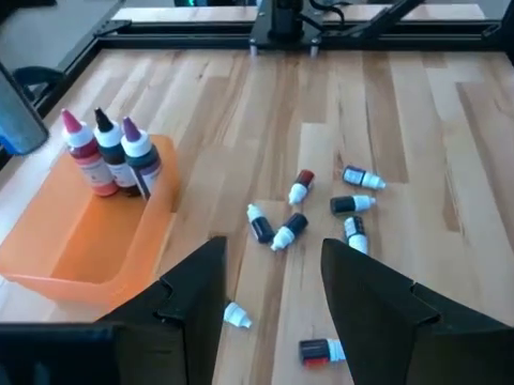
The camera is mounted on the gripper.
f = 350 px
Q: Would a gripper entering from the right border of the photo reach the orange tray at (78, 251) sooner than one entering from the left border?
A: No
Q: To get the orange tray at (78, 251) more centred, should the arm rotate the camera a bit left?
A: Yes
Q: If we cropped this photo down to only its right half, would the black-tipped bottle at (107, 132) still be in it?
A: No
